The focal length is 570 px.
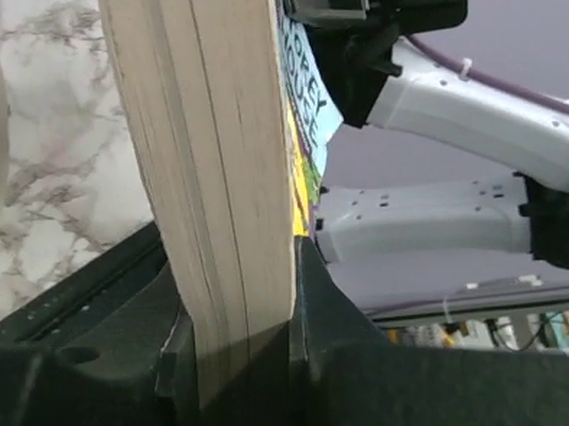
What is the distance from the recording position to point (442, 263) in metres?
0.873

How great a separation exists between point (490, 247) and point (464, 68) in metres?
0.171

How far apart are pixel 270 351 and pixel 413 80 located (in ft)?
1.147

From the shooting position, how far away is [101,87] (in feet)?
1.740

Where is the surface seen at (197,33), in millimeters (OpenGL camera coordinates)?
(-10, 21, -67)

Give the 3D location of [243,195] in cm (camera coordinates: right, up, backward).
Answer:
(-0.6, 0.2, -7.9)

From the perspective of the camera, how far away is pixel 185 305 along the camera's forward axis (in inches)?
3.50

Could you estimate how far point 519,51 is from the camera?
732 mm

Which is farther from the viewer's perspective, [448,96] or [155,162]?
[448,96]

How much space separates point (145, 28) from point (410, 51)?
39.1 centimetres

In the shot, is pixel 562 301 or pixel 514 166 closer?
pixel 514 166

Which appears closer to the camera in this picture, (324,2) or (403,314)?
(324,2)

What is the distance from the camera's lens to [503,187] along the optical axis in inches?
19.97

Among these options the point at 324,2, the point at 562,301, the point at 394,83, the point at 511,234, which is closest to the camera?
the point at 324,2

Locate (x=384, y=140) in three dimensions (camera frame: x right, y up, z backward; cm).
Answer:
(15.1, 10.9, -85.0)

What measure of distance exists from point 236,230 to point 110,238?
0.455 metres

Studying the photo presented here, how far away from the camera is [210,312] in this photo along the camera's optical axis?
0.294ft

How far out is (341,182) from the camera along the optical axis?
901 millimetres

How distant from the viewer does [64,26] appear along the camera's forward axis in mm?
496

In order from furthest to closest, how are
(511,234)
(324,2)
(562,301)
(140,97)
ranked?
1. (562,301)
2. (511,234)
3. (324,2)
4. (140,97)

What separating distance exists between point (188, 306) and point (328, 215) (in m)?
0.459

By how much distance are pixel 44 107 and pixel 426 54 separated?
1.029ft

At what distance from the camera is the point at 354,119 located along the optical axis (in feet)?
1.416
